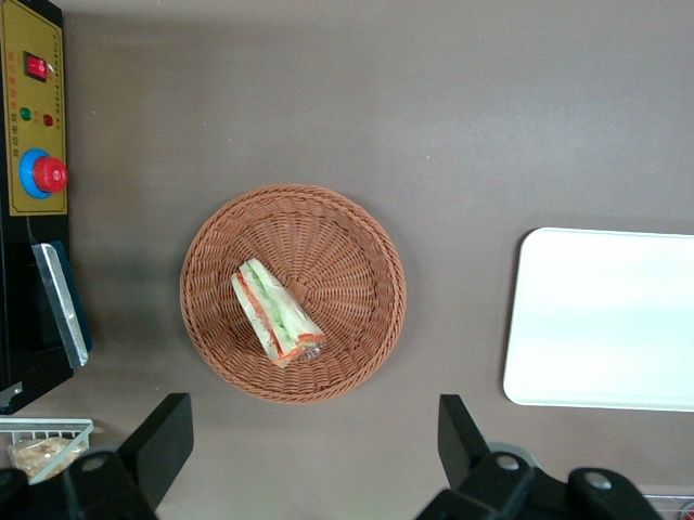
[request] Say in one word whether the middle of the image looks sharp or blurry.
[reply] Sharp
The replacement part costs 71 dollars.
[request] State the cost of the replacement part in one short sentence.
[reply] The replacement part costs 71 dollars.
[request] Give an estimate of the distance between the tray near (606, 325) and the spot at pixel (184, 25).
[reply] 710 mm
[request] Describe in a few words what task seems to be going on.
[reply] Picking or placing wrapped food
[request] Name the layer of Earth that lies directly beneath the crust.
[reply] The mantle
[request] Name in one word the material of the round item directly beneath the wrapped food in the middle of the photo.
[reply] Wicker
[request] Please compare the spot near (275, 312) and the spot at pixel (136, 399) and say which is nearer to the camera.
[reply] the spot near (275, 312)
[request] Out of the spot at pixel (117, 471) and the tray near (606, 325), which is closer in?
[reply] the spot at pixel (117, 471)
